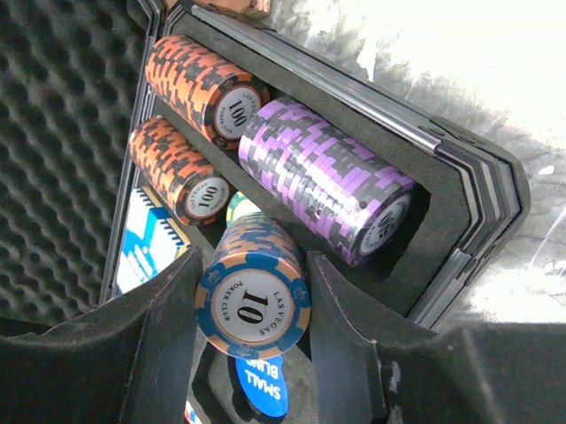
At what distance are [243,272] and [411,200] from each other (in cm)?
6.5

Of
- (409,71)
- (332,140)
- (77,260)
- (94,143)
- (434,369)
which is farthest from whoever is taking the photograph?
(77,260)

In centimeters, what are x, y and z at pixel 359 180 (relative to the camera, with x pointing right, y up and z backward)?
(2.6, 1.1, -13.2)

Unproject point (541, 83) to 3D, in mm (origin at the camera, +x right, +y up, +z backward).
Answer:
(97, 48, -146)

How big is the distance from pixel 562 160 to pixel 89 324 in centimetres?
16.3

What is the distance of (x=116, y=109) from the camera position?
269 millimetres

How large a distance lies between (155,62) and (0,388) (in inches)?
7.85

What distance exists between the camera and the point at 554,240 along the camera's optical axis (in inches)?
5.84

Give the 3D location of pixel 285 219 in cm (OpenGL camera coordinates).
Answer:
(0.1, -0.3, -17.3)

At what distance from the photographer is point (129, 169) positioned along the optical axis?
27.5 cm

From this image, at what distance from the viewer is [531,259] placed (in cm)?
15.4

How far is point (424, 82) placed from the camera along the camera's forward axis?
17.6 centimetres

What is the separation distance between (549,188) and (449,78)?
61mm

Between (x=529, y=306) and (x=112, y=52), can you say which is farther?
(x=112, y=52)

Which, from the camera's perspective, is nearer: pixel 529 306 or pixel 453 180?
pixel 453 180

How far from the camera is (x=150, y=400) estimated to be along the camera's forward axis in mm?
82

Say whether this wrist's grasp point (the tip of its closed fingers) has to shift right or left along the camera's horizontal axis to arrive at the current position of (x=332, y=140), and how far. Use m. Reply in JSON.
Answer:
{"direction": "right", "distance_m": 0.029}

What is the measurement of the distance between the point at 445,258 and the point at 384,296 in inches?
1.07

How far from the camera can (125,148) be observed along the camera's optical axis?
0.284 meters

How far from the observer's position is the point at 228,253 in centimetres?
12.5

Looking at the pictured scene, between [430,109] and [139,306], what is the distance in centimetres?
15.0

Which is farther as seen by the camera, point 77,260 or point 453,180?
point 77,260

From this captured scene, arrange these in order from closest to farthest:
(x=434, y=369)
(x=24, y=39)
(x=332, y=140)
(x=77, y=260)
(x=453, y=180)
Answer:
(x=434, y=369), (x=453, y=180), (x=332, y=140), (x=24, y=39), (x=77, y=260)

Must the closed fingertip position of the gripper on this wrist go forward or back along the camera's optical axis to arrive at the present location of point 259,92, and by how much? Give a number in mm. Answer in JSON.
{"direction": "forward", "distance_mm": 44}

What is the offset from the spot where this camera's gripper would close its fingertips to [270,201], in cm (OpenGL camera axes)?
(0.5, 2.3, -2.9)

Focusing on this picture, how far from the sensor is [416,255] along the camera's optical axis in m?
0.132

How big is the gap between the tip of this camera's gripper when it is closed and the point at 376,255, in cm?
4.7
